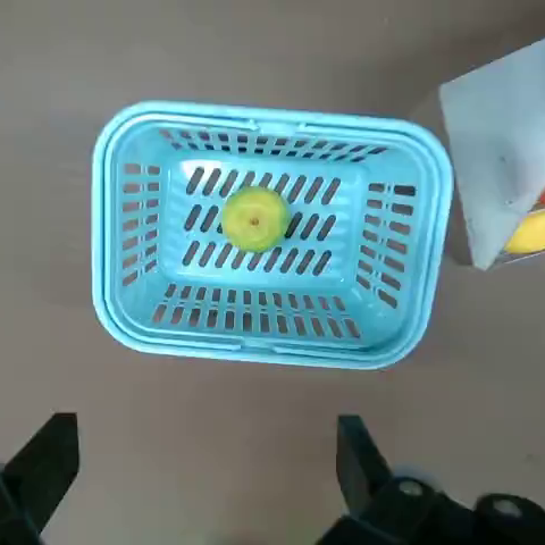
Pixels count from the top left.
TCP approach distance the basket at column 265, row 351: 272 millimetres.
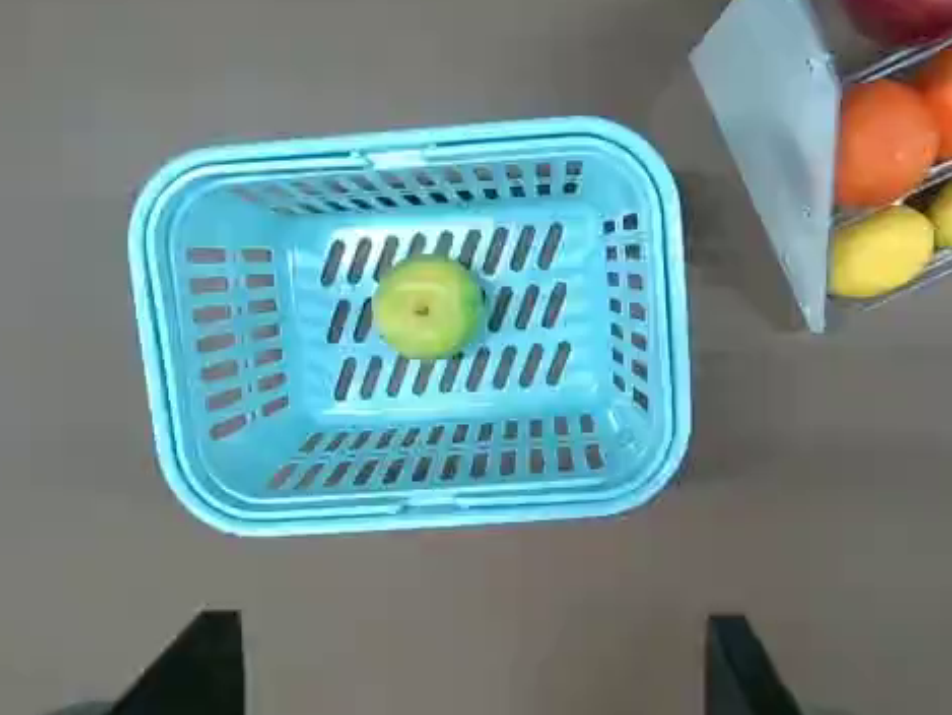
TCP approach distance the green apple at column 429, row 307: 420 millimetres.
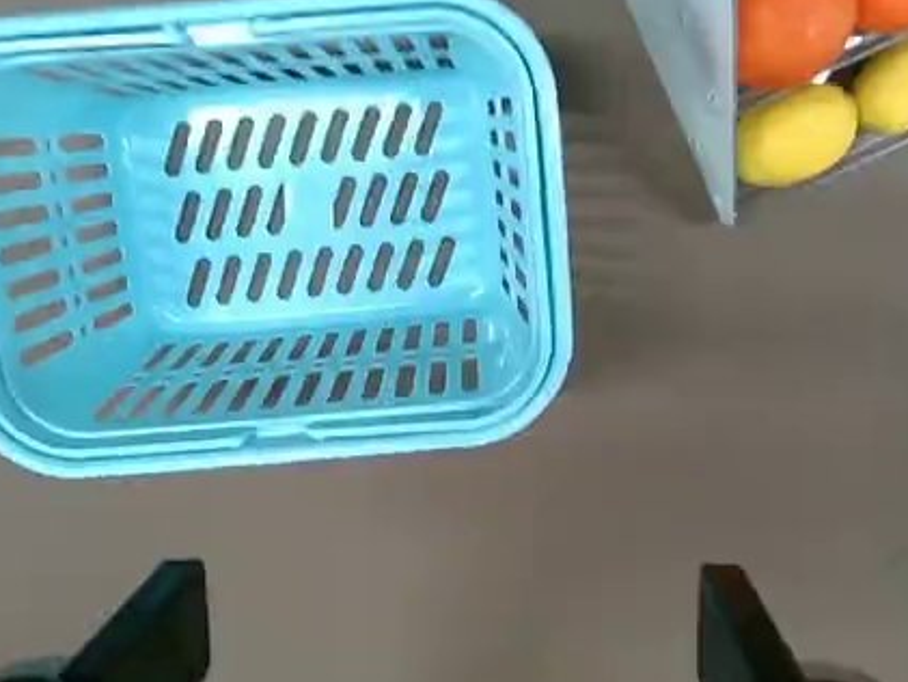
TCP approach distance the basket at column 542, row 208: 277 millimetres.
